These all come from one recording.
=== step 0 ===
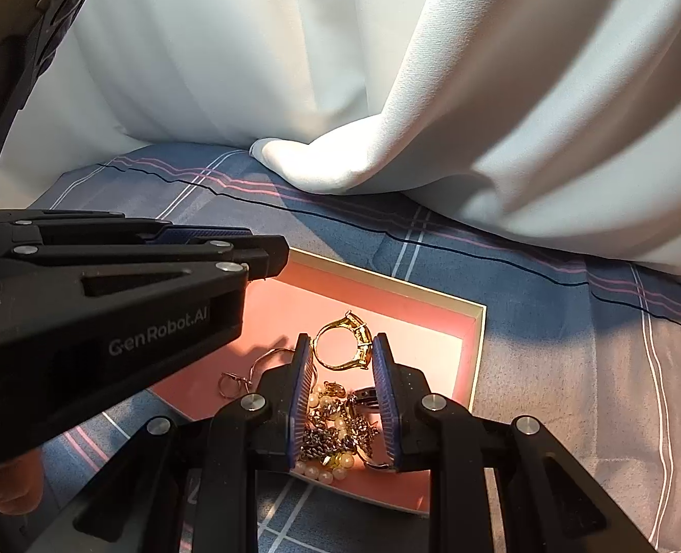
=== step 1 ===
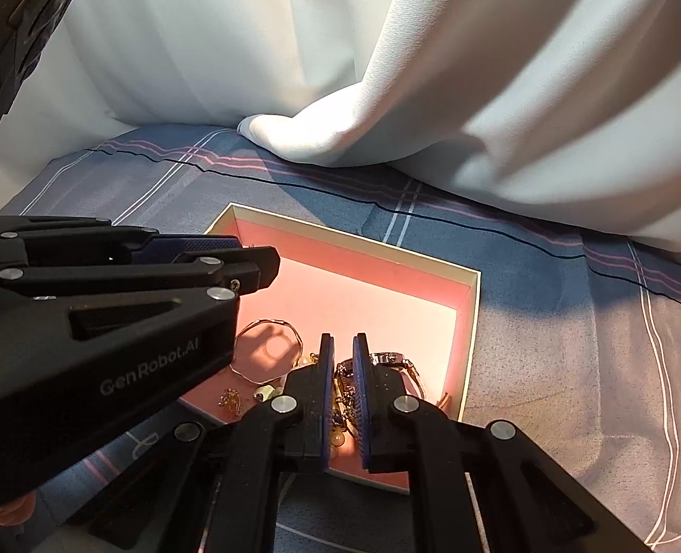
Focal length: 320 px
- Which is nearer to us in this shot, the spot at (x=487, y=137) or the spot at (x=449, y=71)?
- the spot at (x=449, y=71)
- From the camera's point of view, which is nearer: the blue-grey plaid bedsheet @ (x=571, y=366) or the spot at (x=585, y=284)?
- the blue-grey plaid bedsheet @ (x=571, y=366)
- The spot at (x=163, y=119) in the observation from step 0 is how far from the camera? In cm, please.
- roughly 42.2 centimeters
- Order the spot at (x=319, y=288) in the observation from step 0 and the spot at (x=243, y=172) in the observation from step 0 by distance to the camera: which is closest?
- the spot at (x=319, y=288) in the observation from step 0
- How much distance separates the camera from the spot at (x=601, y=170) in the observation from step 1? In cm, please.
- roughly 16.9 centimeters
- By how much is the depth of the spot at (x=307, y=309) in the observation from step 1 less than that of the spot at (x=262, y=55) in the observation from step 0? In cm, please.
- 3.6 centimeters
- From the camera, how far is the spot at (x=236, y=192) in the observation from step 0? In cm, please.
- roughly 38.7 centimeters
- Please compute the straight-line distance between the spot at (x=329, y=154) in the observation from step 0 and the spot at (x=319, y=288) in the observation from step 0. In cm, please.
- roughly 11.3 centimeters
